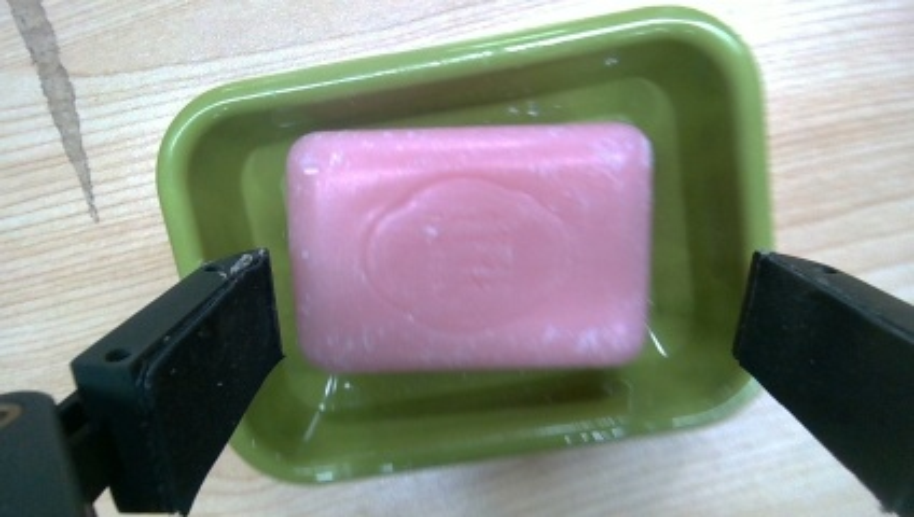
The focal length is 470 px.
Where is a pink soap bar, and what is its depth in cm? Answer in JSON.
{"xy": [471, 229], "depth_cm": 9.3}
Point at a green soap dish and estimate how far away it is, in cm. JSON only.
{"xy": [649, 67], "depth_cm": 10.4}
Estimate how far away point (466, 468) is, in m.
0.146
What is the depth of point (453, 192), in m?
0.092
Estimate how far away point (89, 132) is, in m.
0.134
